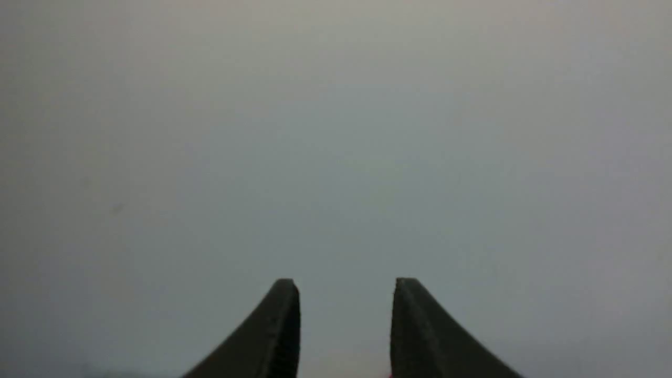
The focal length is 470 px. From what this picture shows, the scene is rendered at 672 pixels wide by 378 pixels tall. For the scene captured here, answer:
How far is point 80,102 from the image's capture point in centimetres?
55.2

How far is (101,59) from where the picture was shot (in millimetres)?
534

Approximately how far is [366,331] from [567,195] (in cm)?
30.1

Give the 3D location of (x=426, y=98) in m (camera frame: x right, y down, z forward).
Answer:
(0.098, -0.108, 0.527)

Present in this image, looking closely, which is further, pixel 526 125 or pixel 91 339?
pixel 91 339

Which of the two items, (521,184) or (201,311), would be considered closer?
(521,184)

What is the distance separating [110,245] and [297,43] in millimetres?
350

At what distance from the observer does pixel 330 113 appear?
538 mm

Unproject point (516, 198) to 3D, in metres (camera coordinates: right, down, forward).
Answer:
(0.209, 0.004, 0.557)

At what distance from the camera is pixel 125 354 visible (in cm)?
66.8

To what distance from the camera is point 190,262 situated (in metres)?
0.611

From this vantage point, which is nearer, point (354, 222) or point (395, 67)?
point (395, 67)

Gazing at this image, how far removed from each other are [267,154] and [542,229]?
33.9 cm

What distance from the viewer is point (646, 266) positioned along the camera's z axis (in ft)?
1.887

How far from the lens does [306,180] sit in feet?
1.853

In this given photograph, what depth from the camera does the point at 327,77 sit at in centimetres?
52.6

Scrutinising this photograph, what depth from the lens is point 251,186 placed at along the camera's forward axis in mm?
571

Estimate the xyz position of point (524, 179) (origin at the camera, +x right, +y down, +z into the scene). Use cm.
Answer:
(21.5, -1.8, 55.0)

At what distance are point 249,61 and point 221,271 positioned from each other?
0.875 feet

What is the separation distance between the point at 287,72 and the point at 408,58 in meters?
0.133

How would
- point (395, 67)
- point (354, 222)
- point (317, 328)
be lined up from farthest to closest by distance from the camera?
1. point (317, 328)
2. point (354, 222)
3. point (395, 67)

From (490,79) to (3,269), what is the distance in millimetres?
662

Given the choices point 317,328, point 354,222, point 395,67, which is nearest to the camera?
point 395,67
